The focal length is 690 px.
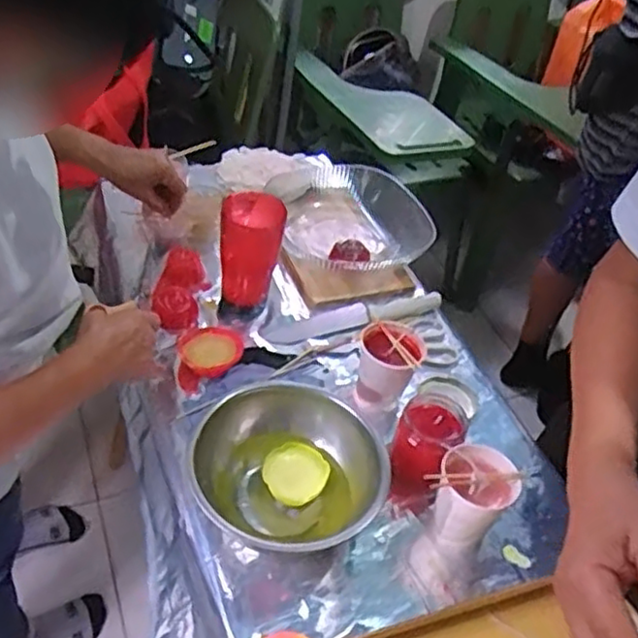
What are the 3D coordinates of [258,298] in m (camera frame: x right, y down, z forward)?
(-0.080, -0.027, 0.906)

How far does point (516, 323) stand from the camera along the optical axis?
78.48 inches

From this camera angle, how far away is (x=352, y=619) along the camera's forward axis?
0.630 metres

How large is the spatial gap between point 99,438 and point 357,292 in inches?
30.99

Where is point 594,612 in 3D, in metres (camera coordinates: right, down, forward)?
(0.158, 0.169, 0.411)

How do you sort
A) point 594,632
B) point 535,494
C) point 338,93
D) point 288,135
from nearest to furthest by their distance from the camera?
1. point 594,632
2. point 535,494
3. point 338,93
4. point 288,135

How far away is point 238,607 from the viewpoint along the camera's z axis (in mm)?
623

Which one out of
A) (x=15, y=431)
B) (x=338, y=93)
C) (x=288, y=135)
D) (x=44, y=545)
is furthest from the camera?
(x=288, y=135)

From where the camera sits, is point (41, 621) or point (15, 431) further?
point (41, 621)

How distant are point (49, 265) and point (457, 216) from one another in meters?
1.496

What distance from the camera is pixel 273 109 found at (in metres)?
1.638

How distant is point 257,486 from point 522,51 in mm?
1708

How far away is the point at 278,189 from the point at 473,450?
527 millimetres

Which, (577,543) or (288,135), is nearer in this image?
(577,543)

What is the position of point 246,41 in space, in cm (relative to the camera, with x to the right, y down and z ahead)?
(-16.9, -64.7, 160.1)

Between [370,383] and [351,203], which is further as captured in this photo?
[351,203]

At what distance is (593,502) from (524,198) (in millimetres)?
1531

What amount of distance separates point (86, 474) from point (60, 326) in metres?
0.808

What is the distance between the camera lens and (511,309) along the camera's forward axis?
1993mm

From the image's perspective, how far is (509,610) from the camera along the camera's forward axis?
27.40 inches

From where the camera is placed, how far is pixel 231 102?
1.599 metres

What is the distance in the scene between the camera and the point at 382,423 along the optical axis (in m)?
0.829

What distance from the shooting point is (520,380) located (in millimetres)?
1834
